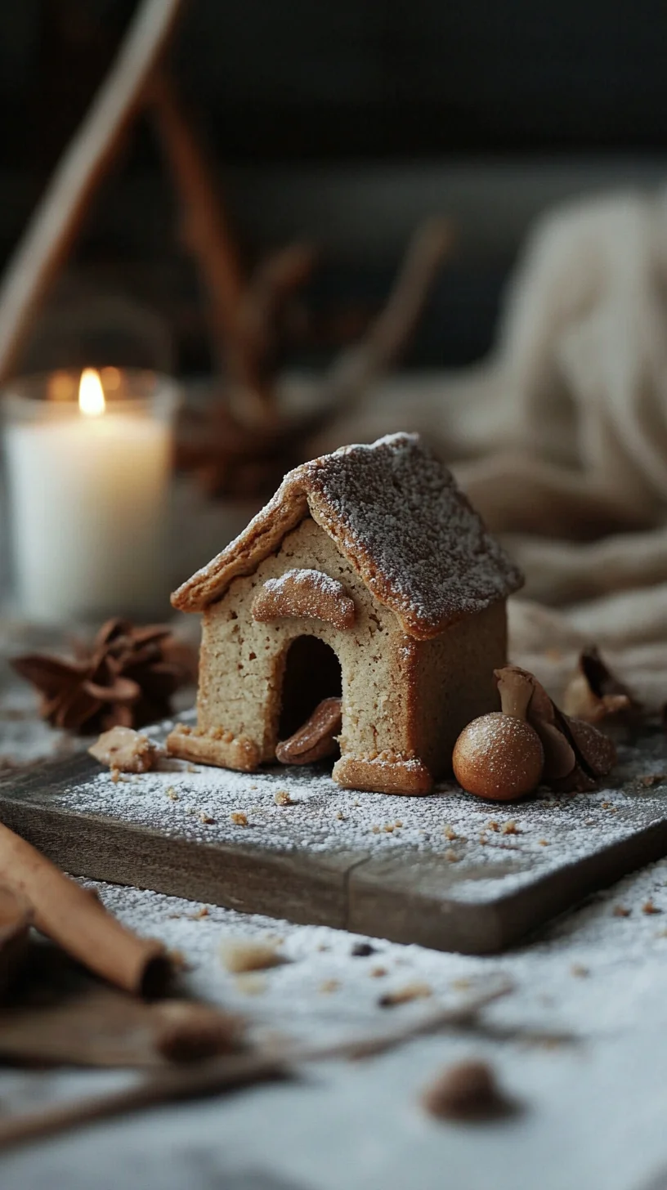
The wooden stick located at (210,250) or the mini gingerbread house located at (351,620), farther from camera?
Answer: The wooden stick is further away.
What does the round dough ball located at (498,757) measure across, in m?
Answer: I'd say 0.019 metres.
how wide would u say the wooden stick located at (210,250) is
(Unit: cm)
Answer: 1.5 centimetres or so.
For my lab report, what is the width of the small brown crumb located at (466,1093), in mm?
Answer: Around 14 millimetres, I'd say.
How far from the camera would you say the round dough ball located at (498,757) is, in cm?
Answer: Roughly 45.5 centimetres from the viewpoint.
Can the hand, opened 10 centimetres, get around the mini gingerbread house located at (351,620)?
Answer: Yes.
